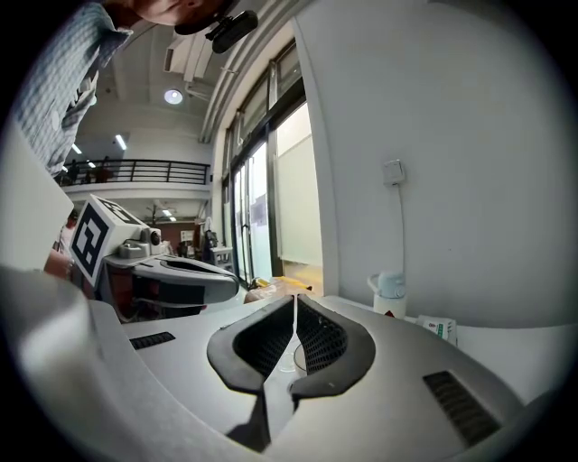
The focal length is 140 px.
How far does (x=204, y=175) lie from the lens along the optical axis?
3833 mm

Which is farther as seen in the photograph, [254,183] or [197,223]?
[197,223]

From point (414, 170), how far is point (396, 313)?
46.1 centimetres

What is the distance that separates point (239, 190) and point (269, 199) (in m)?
1.206

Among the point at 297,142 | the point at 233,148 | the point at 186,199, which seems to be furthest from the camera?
the point at 186,199

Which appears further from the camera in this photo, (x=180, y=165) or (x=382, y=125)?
(x=180, y=165)

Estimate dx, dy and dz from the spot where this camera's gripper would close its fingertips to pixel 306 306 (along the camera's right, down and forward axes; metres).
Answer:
(0.016, 0.005, -0.014)

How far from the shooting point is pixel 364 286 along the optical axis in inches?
20.52

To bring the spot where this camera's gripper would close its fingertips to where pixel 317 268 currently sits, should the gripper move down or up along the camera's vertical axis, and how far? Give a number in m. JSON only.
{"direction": "down", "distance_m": 0.327}

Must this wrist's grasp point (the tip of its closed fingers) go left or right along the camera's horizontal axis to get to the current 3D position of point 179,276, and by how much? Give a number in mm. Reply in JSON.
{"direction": "left", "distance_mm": 95}

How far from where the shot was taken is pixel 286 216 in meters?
1.446

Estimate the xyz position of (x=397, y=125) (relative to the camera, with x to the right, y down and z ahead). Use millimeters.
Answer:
(403, -402, 379)

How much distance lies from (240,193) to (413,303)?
2.662 meters

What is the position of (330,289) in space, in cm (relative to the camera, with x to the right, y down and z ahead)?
(17.8, 30.9, 64.2)

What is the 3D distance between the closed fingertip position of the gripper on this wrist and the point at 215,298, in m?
0.072

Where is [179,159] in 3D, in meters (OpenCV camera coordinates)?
(-3.653, -2.184, 3.252)

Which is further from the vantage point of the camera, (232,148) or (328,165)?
(232,148)

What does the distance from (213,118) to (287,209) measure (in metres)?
4.152

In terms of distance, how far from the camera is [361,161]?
0.520 metres

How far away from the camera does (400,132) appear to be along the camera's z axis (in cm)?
37.7

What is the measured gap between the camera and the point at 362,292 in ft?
1.719

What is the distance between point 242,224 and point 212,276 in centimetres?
234.3

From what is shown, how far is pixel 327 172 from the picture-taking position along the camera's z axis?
0.642 meters

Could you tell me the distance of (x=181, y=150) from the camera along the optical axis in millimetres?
3254

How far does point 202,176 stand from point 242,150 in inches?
102.70

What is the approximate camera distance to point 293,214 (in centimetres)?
134.4

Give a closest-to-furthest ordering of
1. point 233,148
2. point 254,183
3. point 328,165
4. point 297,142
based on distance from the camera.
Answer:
1. point 328,165
2. point 297,142
3. point 254,183
4. point 233,148
